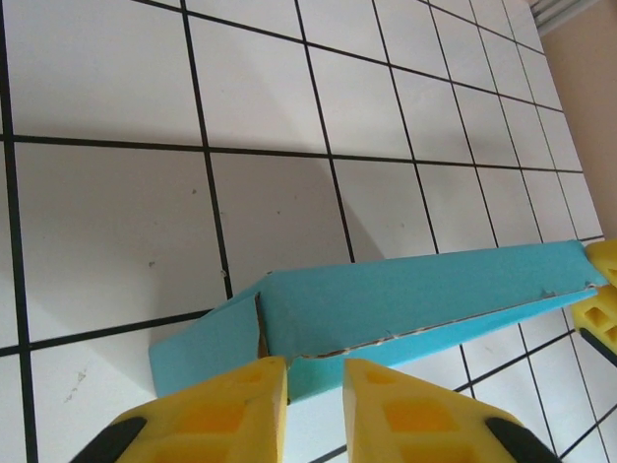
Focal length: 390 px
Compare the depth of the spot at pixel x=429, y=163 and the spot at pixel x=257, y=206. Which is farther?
spot at pixel x=429, y=163

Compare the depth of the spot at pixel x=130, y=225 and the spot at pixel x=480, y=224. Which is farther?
spot at pixel x=480, y=224

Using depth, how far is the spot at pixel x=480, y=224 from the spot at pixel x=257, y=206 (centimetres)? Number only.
25.2

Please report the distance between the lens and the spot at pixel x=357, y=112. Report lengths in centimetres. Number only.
33.4

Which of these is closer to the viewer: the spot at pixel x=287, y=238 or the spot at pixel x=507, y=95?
spot at pixel x=287, y=238

